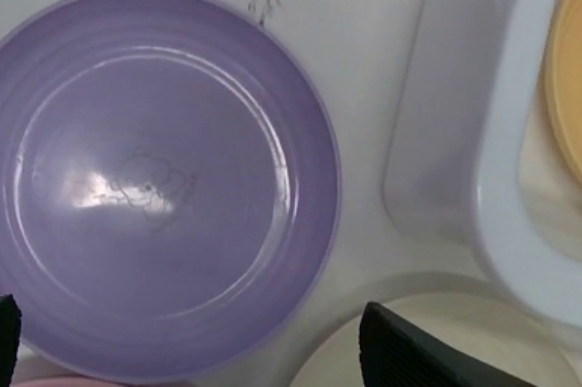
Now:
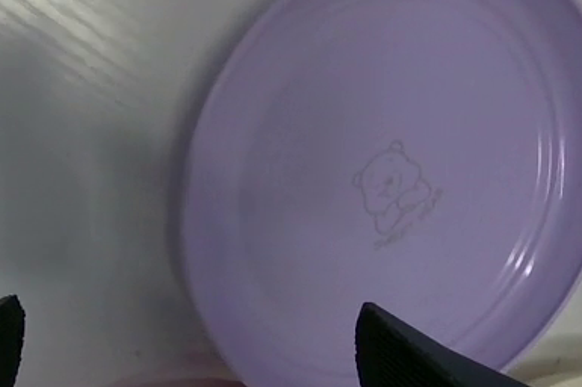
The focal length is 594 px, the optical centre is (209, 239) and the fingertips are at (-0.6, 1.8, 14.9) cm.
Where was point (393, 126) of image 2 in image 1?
[132, 138]
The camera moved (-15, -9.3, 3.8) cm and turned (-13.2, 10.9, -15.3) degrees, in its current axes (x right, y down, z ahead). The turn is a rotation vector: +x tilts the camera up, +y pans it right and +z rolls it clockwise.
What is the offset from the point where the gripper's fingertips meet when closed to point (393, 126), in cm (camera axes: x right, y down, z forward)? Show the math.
Same point in image 1: (132, 138)
Lens distortion: small
With the camera's turn undone = (132, 138) rotated by (13.2, -10.9, 15.3) degrees = (56, -53)
Parallax in x = 56 - 393 = -337 px
Pixels from centre = 56 - 209 = -153 px
Depth = (focal length * move right - pixels from centre * move ahead) / parallax = (594 * (-15) - (-153) * 3.8) / (-337) = (-8910 - (-581.4)) / (-337) = -8328.6 / (-337) = 24.7 cm
Right of the camera = (x - centre x) * depth / focal length = (393 - 209) * 24.7 / 594 = 7.7 cm
Down from the camera = (y - centre y) * depth / focal length = (126 - 239) * 24.7 / 594 = -4.7 cm
From the fingertips = (right, down, depth) - fingertips = (7.7, -4.7, 24.7) - (-0.6, 1.8, 14.9) = (8.3, -6.5, 9.8) cm
Would closing now pinch that exact spot? no
